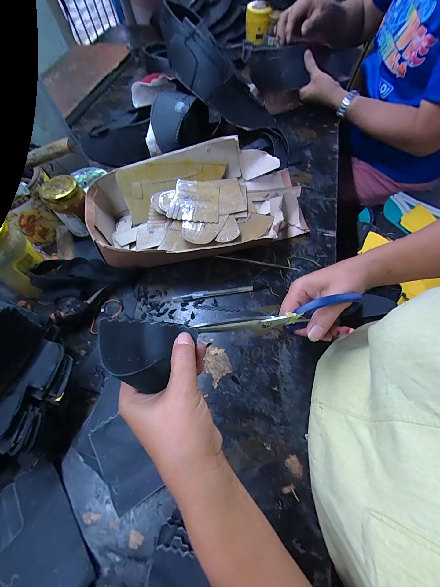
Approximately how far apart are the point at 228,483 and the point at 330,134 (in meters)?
0.69

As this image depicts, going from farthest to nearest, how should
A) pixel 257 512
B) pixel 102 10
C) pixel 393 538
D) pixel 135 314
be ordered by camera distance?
1. pixel 102 10
2. pixel 135 314
3. pixel 257 512
4. pixel 393 538

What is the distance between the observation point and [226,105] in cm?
54.3

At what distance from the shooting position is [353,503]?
18.0 centimetres

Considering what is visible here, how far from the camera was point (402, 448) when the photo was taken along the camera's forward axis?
17.2 centimetres

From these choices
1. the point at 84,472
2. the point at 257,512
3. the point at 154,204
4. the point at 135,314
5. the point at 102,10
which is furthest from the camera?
the point at 102,10

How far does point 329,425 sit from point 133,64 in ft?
4.01

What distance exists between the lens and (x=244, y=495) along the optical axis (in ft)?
0.62

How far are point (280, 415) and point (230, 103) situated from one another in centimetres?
63.6

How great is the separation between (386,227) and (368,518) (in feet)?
2.07

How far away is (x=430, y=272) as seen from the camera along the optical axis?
0.30m

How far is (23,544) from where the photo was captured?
0.831 feet

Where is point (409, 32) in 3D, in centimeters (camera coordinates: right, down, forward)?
(35.6, -49.1, 45.0)

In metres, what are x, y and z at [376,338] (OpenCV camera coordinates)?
(0.150, 0.043, 0.229)

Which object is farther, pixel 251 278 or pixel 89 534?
pixel 251 278

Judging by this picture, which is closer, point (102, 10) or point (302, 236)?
point (302, 236)

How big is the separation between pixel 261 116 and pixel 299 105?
0.413 feet

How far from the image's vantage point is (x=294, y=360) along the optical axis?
0.34 meters

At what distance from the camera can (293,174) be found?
1.703 feet

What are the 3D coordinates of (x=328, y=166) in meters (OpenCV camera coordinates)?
(0.234, -0.274, 0.515)

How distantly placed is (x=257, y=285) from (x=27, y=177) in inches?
17.32

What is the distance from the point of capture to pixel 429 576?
126 millimetres
